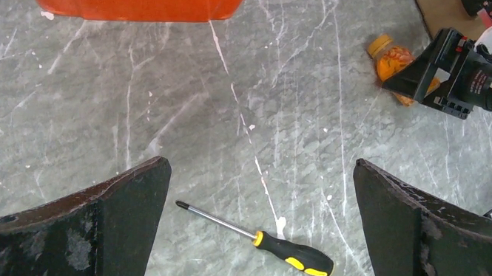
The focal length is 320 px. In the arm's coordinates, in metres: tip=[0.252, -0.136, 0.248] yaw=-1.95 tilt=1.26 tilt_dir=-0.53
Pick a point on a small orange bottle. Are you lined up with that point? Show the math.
Small orange bottle: at (393, 57)
Spot straight below the gripper: (179, 205)
Offset right in the picture ≈ 0.299 m
Offset up in the picture ≈ 0.239 m
Picture right, in the arm's axes = (cos(yaw), sin(yaw)) = (cos(-1.95), sin(-1.95)) = (-0.370, -0.929)
Picture up, in the arm's axes = (-sin(yaw), cos(yaw)) = (0.929, -0.370)
Move = offset right × picture right + offset up × picture up = 0.299 × (-0.370, -0.929) + 0.239 × (0.929, -0.370) = (0.111, -0.366) m
Target = tip + move = (0.252, -0.136) + (0.111, -0.366) = (0.363, -0.502) m
Distance to move = √(0.111² + (-0.366)²) = 0.382 m
Lined up (within 0.02 m)? 0.382 ≥ 0.02, so no
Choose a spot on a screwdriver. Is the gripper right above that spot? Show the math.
Screwdriver: at (305, 257)
Spot straight below the gripper: (179, 205)
Offset right in the picture ≈ 0.144 m
Offset up in the picture ≈ -0.054 m
Picture right, in the arm's axes = (cos(yaw), sin(yaw)) = (cos(-1.95), sin(-1.95)) = (-0.370, -0.929)
Picture up, in the arm's axes = (-sin(yaw), cos(yaw)) = (0.929, -0.370)
Move = offset right × picture right + offset up × picture up = 0.144 × (-0.370, -0.929) + (-0.054) × (0.929, -0.370) = (-0.103, -0.114) m
Target = tip + move = (0.252, -0.136) + (-0.103, -0.114) = (0.149, -0.250) m
Distance to move = √((-0.103)² + (-0.114)²) = 0.154 m
Lined up (within 0.02 m)? 0.154 ≥ 0.02, so no
